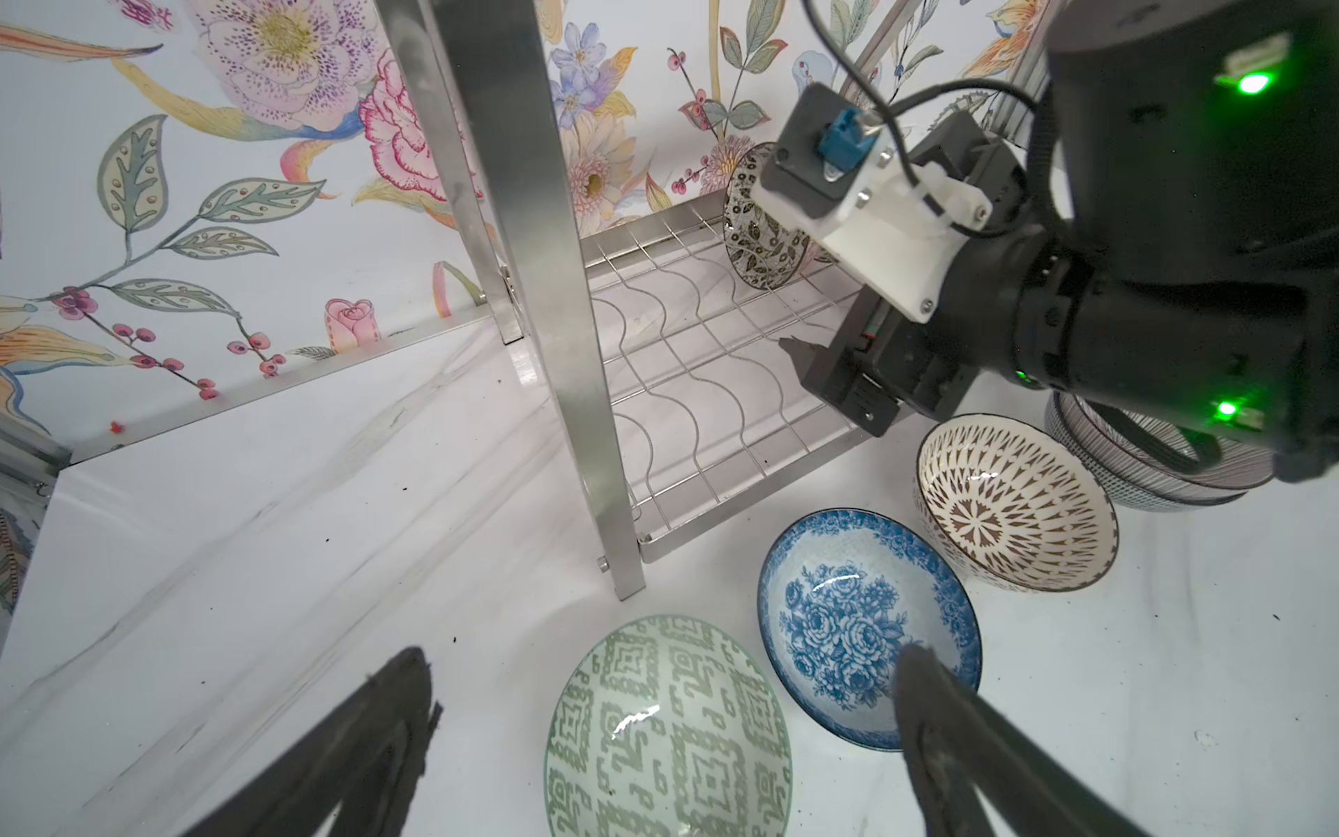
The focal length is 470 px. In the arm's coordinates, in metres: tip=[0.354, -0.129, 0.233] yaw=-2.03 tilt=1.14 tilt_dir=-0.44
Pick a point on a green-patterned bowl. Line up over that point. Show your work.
Green-patterned bowl: at (667, 730)
Going straight down, the gripper lands at: (675, 760)
Error right in the image ≈ -0.003 m
Error up in the image ≈ 0.013 m
Image right, in the arm's axes = (cos(yaw), sin(yaw)) = (cos(-2.03), sin(-2.03)) = (-0.443, -0.896)
Image up, in the arm's axes = (-sin(yaw), cos(yaw)) = (0.896, -0.443)
Move = error right · image right + error up · image up = -0.003 · (-0.443, -0.896) + 0.013 · (0.896, -0.443) = (0.013, -0.003) m
Goal = tip + move = (0.354, -0.129) + (0.013, -0.003) = (0.367, -0.132) m
Length of the move = √(0.013² + (-0.003)²) = 0.013 m
Lined up before the move (within 0.02 m)? 0.013 < 0.02, so yes
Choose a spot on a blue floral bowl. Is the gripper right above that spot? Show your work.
Blue floral bowl: at (863, 622)
Going straight down, the gripper lands at: (675, 760)
Error right in the image ≈ 0.122 m
Error up in the image ≈ 0.066 m
Image right, in the arm's axes = (cos(yaw), sin(yaw)) = (cos(-2.03), sin(-2.03)) = (-0.443, -0.896)
Image up, in the arm's axes = (-sin(yaw), cos(yaw)) = (0.896, -0.443)
Move = error right · image right + error up · image up = 0.122 · (-0.443, -0.896) + 0.066 · (0.896, -0.443) = (0.005, -0.139) m
Goal = tip + move = (0.354, -0.129) + (0.005, -0.139) = (0.359, -0.268) m
Length of the move = √(0.005² + (-0.139)²) = 0.139 m
Lined up (within 0.02 m)? 0.139 ≥ 0.02, so no
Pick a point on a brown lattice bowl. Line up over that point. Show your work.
Brown lattice bowl: at (1016, 500)
Going straight down, the gripper lands at: (675, 760)
Error right in the image ≈ 0.247 m
Error up in the image ≈ 0.137 m
Image right, in the arm's axes = (cos(yaw), sin(yaw)) = (cos(-2.03), sin(-2.03)) = (-0.443, -0.896)
Image up, in the arm's axes = (-sin(yaw), cos(yaw)) = (0.896, -0.443)
Move = error right · image right + error up · image up = 0.247 · (-0.443, -0.896) + 0.137 · (0.896, -0.443) = (0.013, -0.282) m
Goal = tip + move = (0.354, -0.129) + (0.013, -0.282) = (0.367, -0.411) m
Length of the move = √(0.013² + (-0.282)²) = 0.282 m
Lined up before the move (within 0.02 m)? 0.282 ≥ 0.02, so no
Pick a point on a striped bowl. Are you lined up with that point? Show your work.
Striped bowl: at (1159, 472)
Going straight down, the gripper lands at: (675, 760)
Error right in the image ≈ 0.296 m
Error up in the image ≈ 0.124 m
Image right, in the arm's axes = (cos(yaw), sin(yaw)) = (cos(-2.03), sin(-2.03)) = (-0.443, -0.896)
Image up, in the arm's axes = (-sin(yaw), cos(yaw)) = (0.896, -0.443)
Move = error right · image right + error up · image up = 0.296 · (-0.443, -0.896) + 0.124 · (0.896, -0.443) = (-0.020, -0.320) m
Goal = tip + move = (0.354, -0.129) + (-0.020, -0.320) = (0.334, -0.449) m
Length of the move = √((-0.020)² + (-0.320)²) = 0.321 m
Lined up (within 0.02 m)? 0.321 ≥ 0.02, so no
